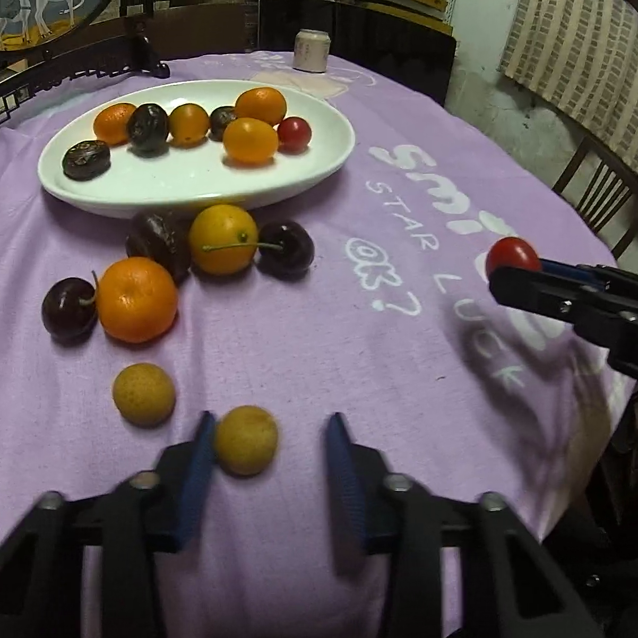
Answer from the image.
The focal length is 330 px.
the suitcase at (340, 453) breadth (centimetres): No suitcase in view
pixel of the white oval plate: (186, 183)
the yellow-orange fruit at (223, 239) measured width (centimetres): 3.4
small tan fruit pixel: (246, 439)
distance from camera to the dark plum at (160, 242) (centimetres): 13.7
